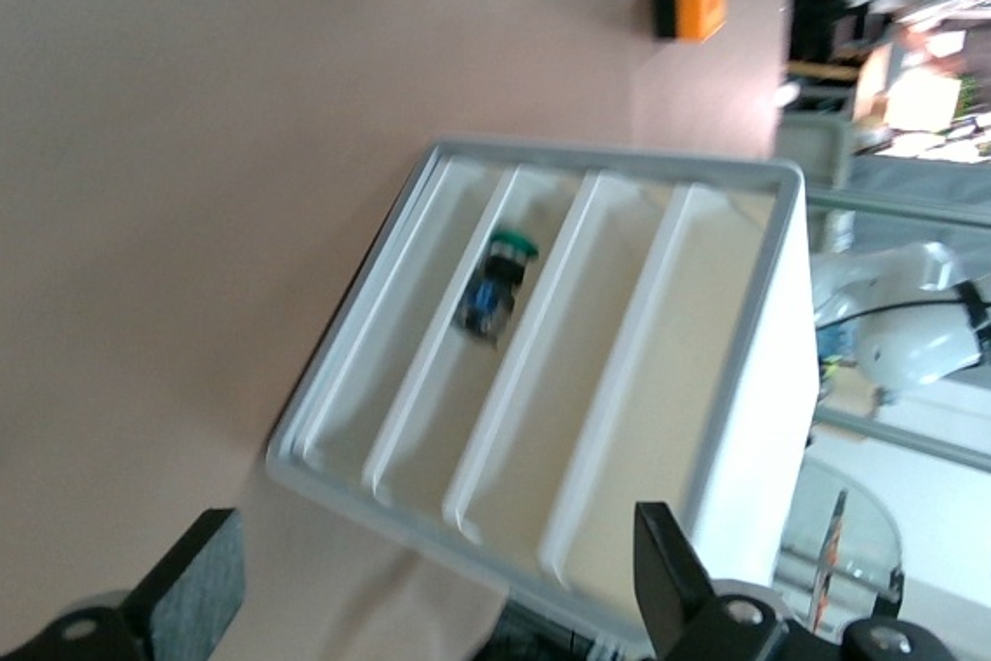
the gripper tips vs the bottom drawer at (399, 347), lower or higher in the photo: Lower
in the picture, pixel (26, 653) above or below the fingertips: Below
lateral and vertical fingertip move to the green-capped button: Right by 17 mm, up by 23 mm
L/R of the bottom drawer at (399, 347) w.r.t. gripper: Left
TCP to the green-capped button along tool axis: 312 mm
